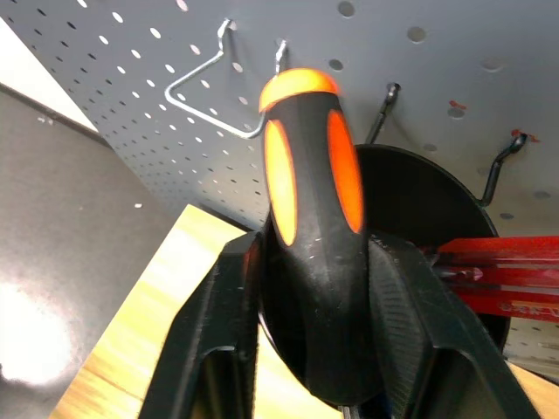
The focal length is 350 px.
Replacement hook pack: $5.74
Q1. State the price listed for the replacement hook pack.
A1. The replacement hook pack costs $5.74.

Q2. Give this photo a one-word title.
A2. Screwdriver

Q3. How far are the point seen at column 314, row 244 and point column 296, row 116 from each other (cm)? Round it.
A3. 4cm

Q4. Is the point seen at column 314, row 244 in excess of 5cm from the lens? Reply YES or NO.
A4. YES

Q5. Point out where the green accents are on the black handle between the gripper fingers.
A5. The accents are orange, not green.

Q6. Find the distance between point column 196, row 223 and the camera. Use cm. Round it.
A6. 42cm

Q7. Which has the lower depth value, point column 524, row 53 or point column 93, row 23?
A7. Point column 524, row 53

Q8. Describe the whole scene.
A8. A black and orange tool handle stands between two black gripper fingers, above a round black holder that also has a red handle leaning out of it. Behind it is a grey pegboard with metal hooks. A light wooden surface lies below, with a grey floor off to the left.

